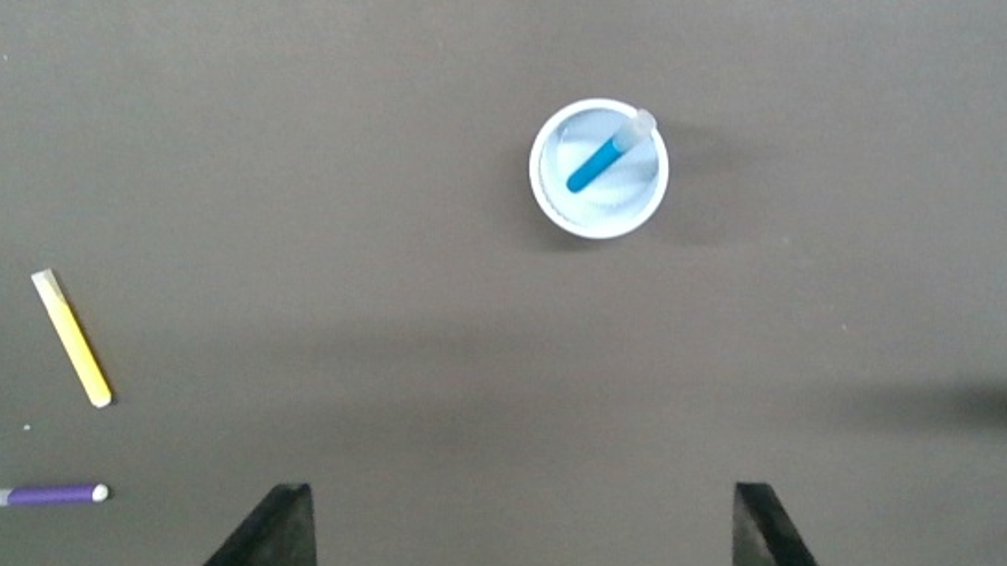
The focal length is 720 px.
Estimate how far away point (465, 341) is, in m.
0.609
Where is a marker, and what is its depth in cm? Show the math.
Pixel: (56, 304)
Edge pixels: (40, 273), (104, 404)
Size in the image = √((104 − 40)² + (404 − 273)²) = 146 px
Actual size ≈ 13.1 cm
Depth = focal length × actual size ÷ size in the image = 720 × 13.1 ÷ 146 = 64.6 cm
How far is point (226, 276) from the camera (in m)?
0.620
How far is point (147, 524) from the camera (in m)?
0.683
